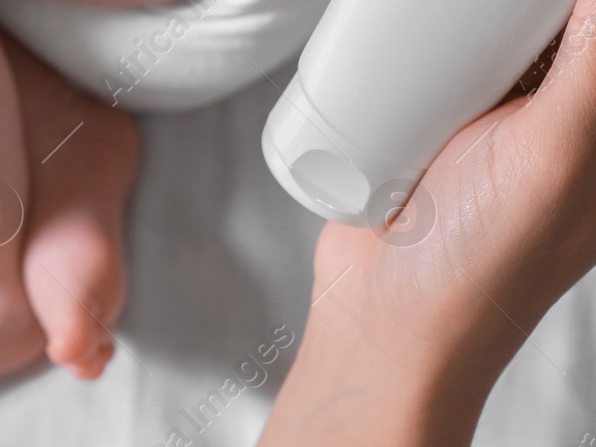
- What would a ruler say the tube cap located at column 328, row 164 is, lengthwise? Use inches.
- about 1.5 in
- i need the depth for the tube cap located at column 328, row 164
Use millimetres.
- about 387 mm
